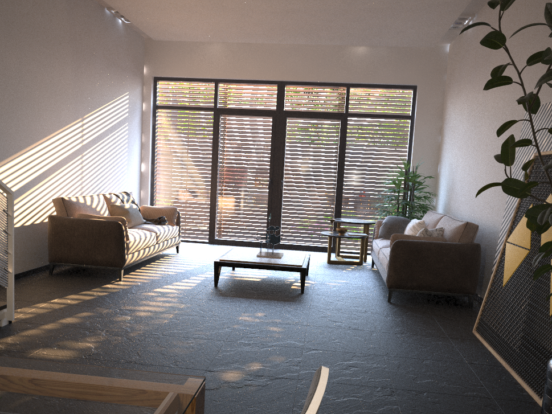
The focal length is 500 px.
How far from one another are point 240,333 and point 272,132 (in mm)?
5335

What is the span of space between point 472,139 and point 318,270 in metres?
2.65

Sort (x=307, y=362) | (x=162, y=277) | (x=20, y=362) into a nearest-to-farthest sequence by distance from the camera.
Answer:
(x=20, y=362)
(x=307, y=362)
(x=162, y=277)

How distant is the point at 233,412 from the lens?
269cm

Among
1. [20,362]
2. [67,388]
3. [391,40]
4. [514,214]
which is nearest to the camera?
[67,388]

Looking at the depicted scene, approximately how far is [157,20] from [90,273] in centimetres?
377

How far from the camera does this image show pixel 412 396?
303cm

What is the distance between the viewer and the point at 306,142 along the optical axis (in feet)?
29.1

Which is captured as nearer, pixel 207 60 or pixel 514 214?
pixel 514 214

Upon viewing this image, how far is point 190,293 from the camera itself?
5.30 m

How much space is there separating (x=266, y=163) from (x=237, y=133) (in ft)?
2.39

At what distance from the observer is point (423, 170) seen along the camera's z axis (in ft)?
27.9

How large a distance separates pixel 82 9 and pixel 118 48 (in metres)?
1.16

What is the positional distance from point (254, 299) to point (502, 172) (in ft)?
9.50

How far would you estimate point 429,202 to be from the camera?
8539 mm

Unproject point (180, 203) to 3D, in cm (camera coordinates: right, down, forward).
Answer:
(-174, -6, 918)

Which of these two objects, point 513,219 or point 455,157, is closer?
point 513,219

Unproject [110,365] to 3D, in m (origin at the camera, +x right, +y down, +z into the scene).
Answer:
(-1.08, 1.04, 3.23)

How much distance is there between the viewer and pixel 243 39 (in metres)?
8.16

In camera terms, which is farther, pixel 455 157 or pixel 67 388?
pixel 455 157

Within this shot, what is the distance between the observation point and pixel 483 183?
5.90 metres

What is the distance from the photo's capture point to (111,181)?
7.85m

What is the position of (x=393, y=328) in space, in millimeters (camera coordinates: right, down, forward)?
(1046, 1077, 4437)
